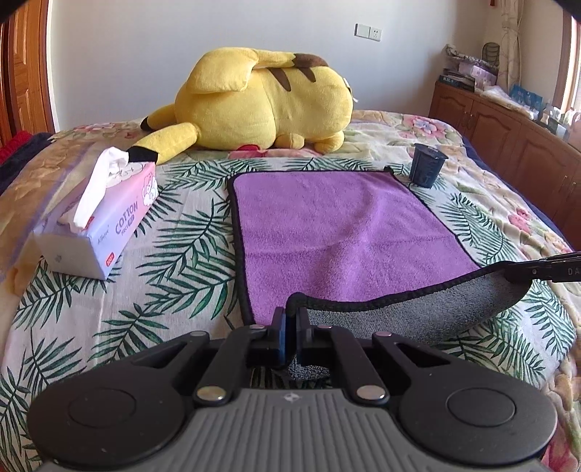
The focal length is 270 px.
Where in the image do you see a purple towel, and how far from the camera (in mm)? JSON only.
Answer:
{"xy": [327, 225], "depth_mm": 288}

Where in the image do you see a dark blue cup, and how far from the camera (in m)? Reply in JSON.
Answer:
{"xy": [426, 165], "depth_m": 0.392}

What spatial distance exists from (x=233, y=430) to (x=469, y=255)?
1.085 feet

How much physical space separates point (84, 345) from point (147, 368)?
0.493 ft

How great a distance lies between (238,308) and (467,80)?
5.785 feet

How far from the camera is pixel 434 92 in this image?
1.385 metres

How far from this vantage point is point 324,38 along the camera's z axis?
1.102 meters

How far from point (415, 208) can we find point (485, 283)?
171 mm

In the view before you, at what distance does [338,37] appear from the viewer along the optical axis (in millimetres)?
1104

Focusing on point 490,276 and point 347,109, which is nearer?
point 490,276

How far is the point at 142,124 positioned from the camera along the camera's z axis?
0.543 meters

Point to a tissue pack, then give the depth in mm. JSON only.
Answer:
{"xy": [98, 225], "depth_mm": 183}

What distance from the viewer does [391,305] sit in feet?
0.622

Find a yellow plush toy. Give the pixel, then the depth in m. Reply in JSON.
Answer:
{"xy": [261, 101], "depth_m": 0.445}

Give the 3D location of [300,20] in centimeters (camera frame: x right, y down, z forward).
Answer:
(3.7, -119.2, 101.1)

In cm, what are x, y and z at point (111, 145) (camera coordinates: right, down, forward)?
(-40.7, -23.8, 46.8)

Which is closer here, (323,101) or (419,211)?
(419,211)

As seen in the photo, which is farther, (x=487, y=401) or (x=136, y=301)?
(x=136, y=301)

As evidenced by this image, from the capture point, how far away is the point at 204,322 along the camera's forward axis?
0.185m

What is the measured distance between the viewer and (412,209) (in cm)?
34.3

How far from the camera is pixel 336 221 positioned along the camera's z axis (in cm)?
29.6
